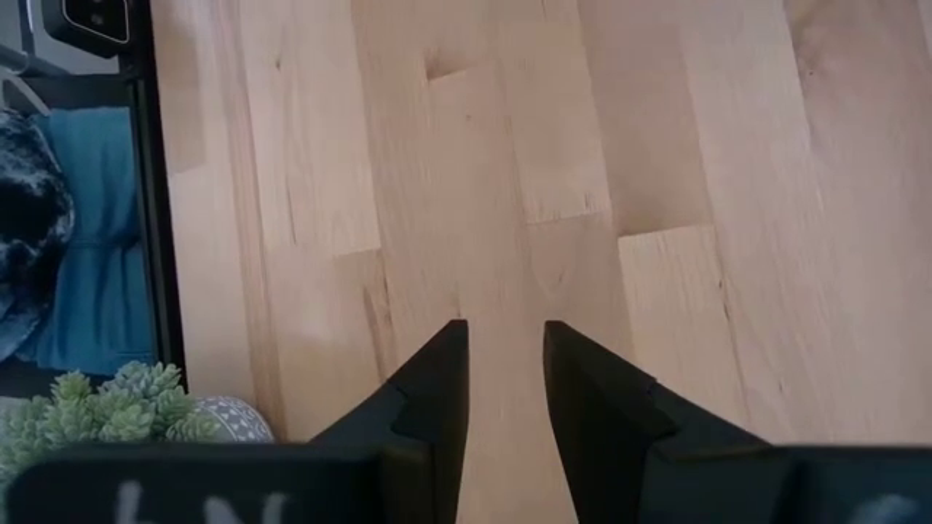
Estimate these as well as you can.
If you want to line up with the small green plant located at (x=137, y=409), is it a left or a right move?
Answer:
left
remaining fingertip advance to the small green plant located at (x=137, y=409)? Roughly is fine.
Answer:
roughly 10 centimeters
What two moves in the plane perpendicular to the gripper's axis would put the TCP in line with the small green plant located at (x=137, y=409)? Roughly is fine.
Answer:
18 centimeters left, then 10 centimeters down
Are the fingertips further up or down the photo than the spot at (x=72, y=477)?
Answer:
up
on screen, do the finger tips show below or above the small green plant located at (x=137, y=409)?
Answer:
above
